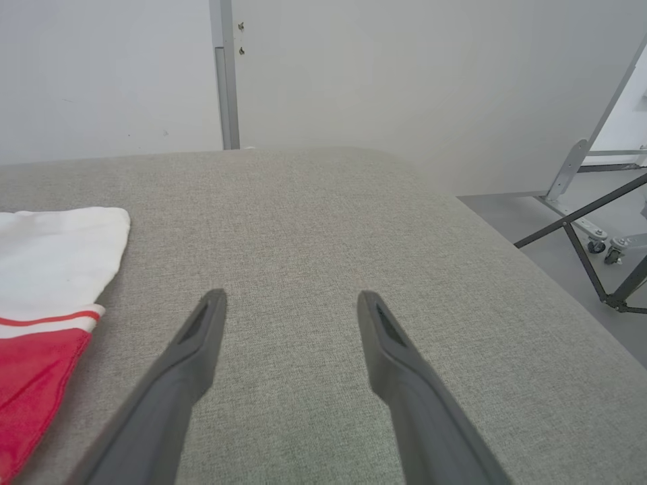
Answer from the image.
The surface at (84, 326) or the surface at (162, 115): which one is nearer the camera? The surface at (84, 326)
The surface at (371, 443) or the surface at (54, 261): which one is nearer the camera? The surface at (371, 443)
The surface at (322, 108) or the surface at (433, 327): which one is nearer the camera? The surface at (433, 327)
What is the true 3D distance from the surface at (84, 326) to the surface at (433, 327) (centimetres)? 19.9 cm
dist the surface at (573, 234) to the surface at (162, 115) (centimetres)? 90.4 cm
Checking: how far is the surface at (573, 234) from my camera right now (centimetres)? 79.2 cm
